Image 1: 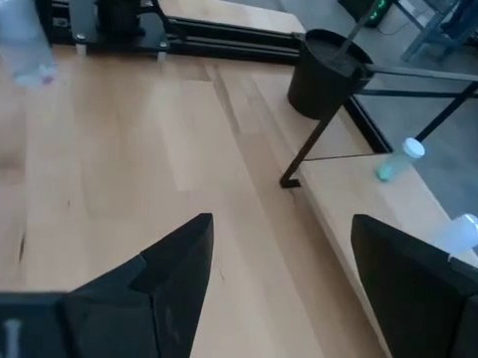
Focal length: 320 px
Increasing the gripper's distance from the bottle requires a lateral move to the left.
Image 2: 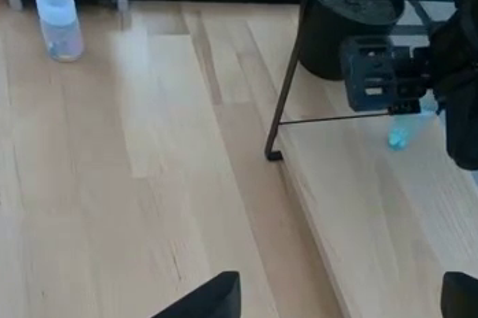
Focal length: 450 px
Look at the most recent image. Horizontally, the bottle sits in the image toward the left.
